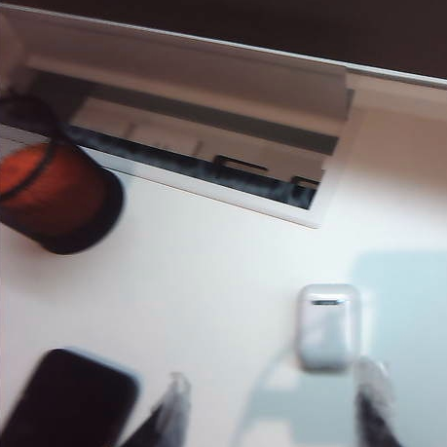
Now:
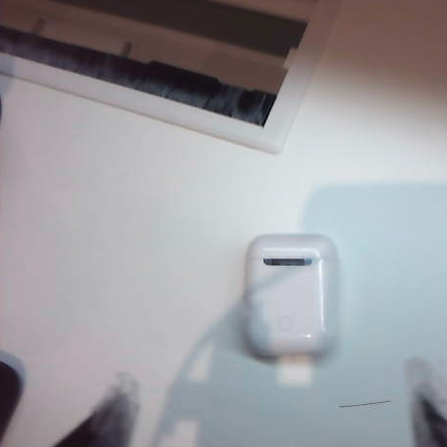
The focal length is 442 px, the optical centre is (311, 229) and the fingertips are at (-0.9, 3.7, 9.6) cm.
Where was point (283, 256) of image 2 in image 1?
[323, 299]
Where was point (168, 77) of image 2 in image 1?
[242, 176]
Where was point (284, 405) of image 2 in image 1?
[325, 406]
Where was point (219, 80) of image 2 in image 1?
[277, 177]
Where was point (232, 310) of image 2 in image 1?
[287, 338]
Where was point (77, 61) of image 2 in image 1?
[178, 165]
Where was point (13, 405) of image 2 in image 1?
[130, 404]
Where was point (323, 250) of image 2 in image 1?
[350, 295]
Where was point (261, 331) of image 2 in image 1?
[308, 352]
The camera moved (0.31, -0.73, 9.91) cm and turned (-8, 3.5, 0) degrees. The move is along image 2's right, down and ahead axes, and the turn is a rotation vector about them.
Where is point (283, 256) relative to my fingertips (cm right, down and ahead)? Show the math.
Same point in image 1: (323, 299)
Lens distortion: small
Corrected for the turn = (323, 299) rotated by (8, -3.5, 0) degrees = (296, 237)
Disparity in y = 237 − 256 = -19 px
Pixels from centre = 237 − 229 = 8 px
Depth = (focal length × move down − pixels from centre × move ahead) ÷ disparity = (442 × (-0.73) − 8 × 9.91) ÷ (-19) = (-322.66 − 79.28) ÷ (-19) = -401.94 ÷ (-19) = 21.2 cm
Right of the camera = (x − centre x) × depth ÷ focal length = (283 − 311) × 21.2 ÷ 442 = -1.3 cm
Down from the camera = (y − centre y) × depth ÷ focal length = (256 − 229) × 21.2 ÷ 442 = 1.3 cm
Offset = (right, down, depth) − fingertips = (-1.3, 1.3, 21.2) − (-0.9, 3.7, 9.6) = (-0.4, -2.4, 11.6) cm
Would the fingertips close on that exact spot? no
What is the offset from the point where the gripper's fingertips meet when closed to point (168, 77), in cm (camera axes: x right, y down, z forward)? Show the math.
Same point in image 1: (242, 176)
Lens distortion: small
Corrected for the turn = (242, 176) rotated by (8, -3.5, 0) degrees = (212, 111)
Disparity in x = 212 − 168 = 44 px
Pixels from centre = 212 − 311 = -99 px
Depth = (focal length × move right − pixels from centre × move ahead) ÷ disparity = (442 × 0.31 − (-99) × 9.91) ÷ 44 = (137.02 − (-981.09)) ÷ 44 = 1118.11 ÷ 44 = 25.4 cm
Right of the camera = (x − centre x) × depth ÷ focal length = (168 − 311) × 25.4 ÷ 442 = -8.2 cm
Down from the camera = (y − centre y) × depth ÷ focal length = (77 − 229) × 25.4 ÷ 442 = -8.7 cm
Offset = (right, down, depth) − fingertips = (-8.2, -8.7, 25.4) − (-0.9, 3.7, 9.6) = (-7.3, -12.4, 15.8) cm
Would the fingertips close on that exact spot? no
